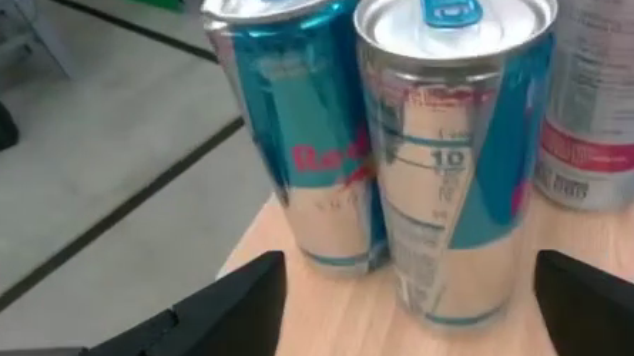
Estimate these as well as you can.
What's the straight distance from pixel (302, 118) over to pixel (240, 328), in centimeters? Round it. 9 centimeters
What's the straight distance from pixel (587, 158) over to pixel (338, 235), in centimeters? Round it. 11 centimeters
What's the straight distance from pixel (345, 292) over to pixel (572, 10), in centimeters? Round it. 16 centimeters
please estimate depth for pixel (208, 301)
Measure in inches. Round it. 3 inches
